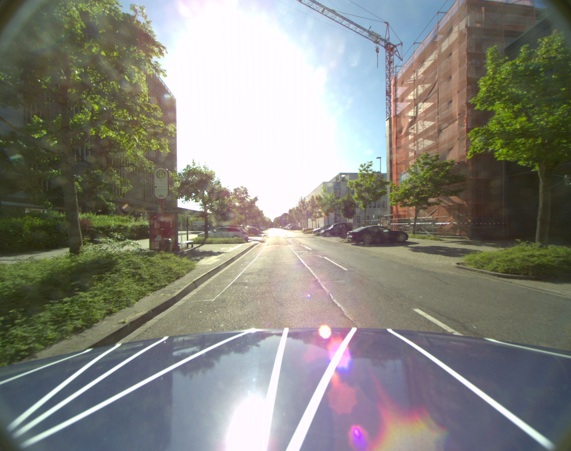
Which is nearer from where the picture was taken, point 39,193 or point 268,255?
point 268,255

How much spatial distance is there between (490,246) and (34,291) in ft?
62.2

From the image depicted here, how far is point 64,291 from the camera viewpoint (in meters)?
3.47

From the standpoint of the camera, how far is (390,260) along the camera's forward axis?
30.2ft

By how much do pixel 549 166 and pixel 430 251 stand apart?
18.8 ft

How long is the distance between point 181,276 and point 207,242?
10524mm

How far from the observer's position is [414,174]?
1889 centimetres

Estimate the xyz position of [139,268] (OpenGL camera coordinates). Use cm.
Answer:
(-379, -104, -516)

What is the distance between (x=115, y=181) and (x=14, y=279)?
1930 centimetres

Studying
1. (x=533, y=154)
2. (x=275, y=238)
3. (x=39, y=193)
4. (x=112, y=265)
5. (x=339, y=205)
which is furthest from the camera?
(x=339, y=205)

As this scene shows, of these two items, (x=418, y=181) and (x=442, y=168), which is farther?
(x=442, y=168)

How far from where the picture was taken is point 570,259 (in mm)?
5954

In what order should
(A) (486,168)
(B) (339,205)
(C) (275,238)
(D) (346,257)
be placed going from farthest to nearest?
(B) (339,205) > (C) (275,238) > (A) (486,168) > (D) (346,257)

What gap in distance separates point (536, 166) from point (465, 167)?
12.7m

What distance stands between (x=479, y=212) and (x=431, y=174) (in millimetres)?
4666

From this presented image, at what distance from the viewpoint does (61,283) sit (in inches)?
136

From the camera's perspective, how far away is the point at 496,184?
1614 cm

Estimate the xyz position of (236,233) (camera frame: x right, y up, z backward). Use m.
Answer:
(-4.76, -0.55, -18.91)

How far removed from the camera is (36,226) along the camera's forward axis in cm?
1094

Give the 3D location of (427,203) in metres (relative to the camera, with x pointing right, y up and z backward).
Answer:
(12.76, 2.17, -18.14)

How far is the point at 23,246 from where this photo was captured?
10348 millimetres

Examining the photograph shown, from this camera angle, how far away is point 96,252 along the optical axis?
578 centimetres

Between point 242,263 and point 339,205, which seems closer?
point 242,263
